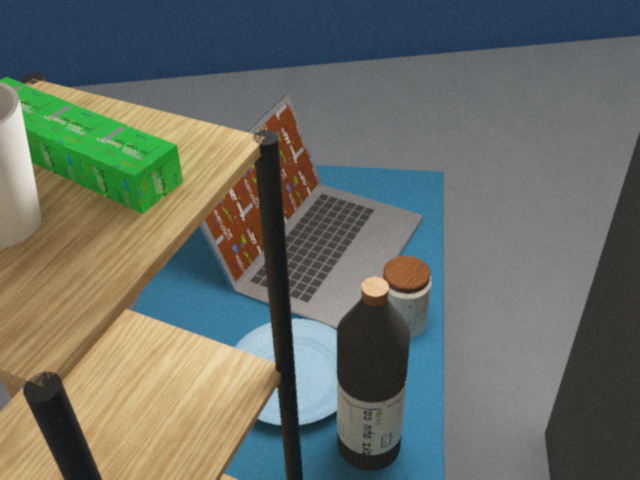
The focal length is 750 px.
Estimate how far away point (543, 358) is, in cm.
225.9
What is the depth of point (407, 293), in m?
1.109
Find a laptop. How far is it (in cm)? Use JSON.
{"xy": [316, 227], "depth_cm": 136.4}
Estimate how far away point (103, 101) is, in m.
0.628
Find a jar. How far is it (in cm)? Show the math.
Position in the image: (409, 290)
Edges: (399, 256), (423, 330)
Size in the image = sqrt((423 - 399)**2 + (330 - 256)**2) = 78 px
True size ~ 12.6 cm
Distance = focal length * true size / size in the image = 750 * 12.6 / 78 = 121.2 cm
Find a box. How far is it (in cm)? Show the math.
Position in the image: (97, 150)
Edges: (72, 180), (98, 114)
Size in the image = sqrt((98 - 72)**2 + (180 - 114)**2) = 71 px
True size ~ 5.3 cm
Distance = focal length * true size / size in the image = 750 * 5.3 / 71 = 56.0 cm
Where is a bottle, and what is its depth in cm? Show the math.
Position in the image: (371, 379)
Edges: (337, 374), (406, 374)
Size in the image = 406 - 337 = 69 px
True size ~ 8.3 cm
Distance = focal length * true size / size in the image = 750 * 8.3 / 69 = 90.2 cm
